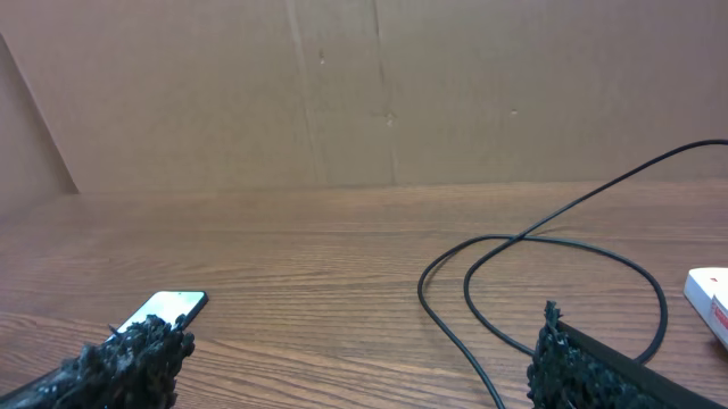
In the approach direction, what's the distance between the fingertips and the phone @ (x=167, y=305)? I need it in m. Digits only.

0.261

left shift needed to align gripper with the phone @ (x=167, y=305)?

yes

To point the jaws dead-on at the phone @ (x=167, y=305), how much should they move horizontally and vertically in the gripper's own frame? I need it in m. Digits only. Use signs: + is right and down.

-0.224, 0.211

